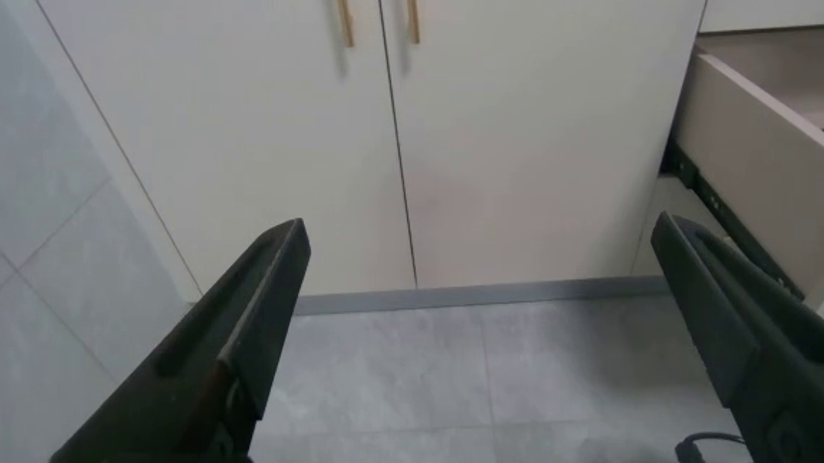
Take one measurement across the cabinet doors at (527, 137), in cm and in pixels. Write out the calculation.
True size ≈ 40.4 cm
Endpoints: (400, 137), (665, 137)
Apparent size = 665 − 400 = 265 px
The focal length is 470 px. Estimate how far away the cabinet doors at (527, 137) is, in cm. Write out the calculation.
Distance from the camera = focal length × true size / apparent size = 470 × 40.4 / 265 = 71.7 cm
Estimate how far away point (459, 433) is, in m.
0.789
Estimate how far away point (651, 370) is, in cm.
86.8
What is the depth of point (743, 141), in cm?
56.8
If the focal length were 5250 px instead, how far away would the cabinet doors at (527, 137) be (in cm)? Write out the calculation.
Distance from the camera = focal length × true size / apparent size = 5250 × 40.4 / 265 = 800.4 cm
